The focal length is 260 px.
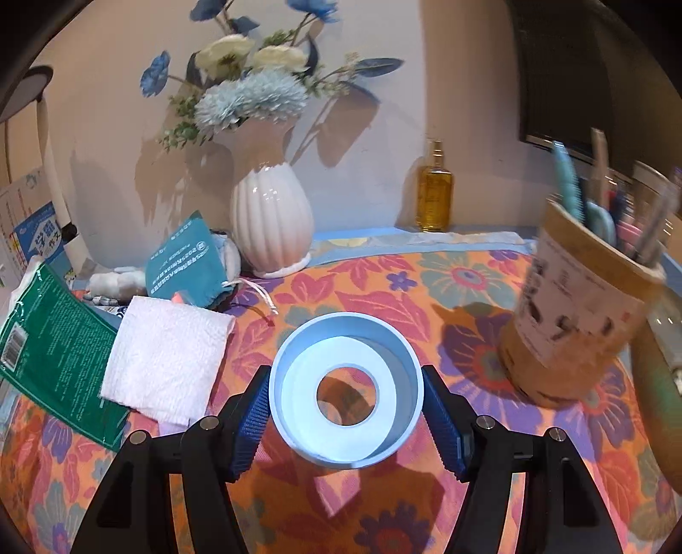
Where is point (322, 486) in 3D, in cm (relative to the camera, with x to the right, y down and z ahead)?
(-1.2, 10.4, 12.1)

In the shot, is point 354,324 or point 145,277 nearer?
point 354,324

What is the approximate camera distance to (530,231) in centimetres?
37.6

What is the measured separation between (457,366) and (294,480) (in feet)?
0.44

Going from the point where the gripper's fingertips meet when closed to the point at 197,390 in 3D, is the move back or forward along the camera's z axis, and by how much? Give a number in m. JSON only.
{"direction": "forward", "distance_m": 0.022}

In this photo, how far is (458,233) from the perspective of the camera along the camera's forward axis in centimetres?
34.7

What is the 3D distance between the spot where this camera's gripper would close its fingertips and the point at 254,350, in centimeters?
10.6

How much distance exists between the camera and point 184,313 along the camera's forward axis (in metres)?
0.18

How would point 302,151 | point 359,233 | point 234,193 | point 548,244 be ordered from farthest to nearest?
point 359,233, point 302,151, point 234,193, point 548,244

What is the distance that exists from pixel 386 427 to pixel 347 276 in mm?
184

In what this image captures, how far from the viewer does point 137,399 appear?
5.46 inches

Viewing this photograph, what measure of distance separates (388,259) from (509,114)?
0.32m

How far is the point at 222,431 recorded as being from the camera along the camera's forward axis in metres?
0.07

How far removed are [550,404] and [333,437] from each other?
154 millimetres

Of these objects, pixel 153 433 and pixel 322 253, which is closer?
pixel 153 433

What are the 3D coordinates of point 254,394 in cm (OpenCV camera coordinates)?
(-3.4, 3.6, 9.3)

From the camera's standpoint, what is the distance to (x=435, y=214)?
1.149ft

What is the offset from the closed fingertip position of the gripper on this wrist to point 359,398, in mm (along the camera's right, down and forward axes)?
(10, 28, 37)

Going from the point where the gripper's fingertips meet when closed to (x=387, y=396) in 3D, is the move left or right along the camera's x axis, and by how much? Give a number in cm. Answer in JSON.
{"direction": "right", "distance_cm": 1.9}

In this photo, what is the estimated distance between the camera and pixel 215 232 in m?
0.30

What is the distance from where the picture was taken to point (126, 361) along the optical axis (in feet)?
0.49

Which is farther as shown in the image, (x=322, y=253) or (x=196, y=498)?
(x=322, y=253)

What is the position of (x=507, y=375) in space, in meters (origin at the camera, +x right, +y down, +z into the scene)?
(0.122, 0.055, 0.162)

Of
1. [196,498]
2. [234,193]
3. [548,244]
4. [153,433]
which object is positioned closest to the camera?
[196,498]

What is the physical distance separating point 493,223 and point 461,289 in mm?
242

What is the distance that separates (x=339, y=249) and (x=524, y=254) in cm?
24.7

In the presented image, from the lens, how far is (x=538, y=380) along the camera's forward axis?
0.439ft
